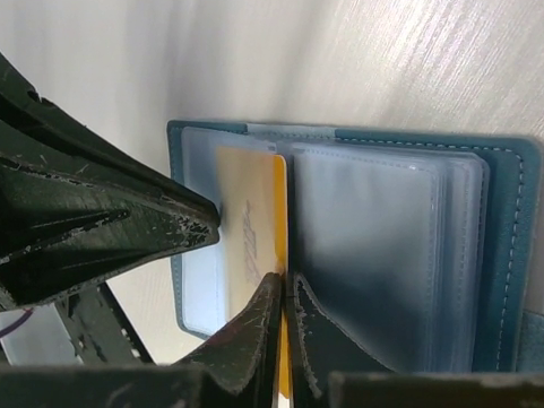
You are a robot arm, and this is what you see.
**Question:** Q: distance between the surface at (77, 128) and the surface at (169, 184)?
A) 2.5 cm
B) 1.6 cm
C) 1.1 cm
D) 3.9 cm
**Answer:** D)

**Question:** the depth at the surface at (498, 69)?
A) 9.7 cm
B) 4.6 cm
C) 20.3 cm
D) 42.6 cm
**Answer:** A)

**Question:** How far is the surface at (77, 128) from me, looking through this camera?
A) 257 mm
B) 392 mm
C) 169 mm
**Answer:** C)

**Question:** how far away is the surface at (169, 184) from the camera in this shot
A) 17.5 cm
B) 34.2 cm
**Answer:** A)

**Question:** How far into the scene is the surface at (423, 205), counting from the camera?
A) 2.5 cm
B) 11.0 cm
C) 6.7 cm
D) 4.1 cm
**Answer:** B)

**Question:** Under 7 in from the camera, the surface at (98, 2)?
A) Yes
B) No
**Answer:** B)

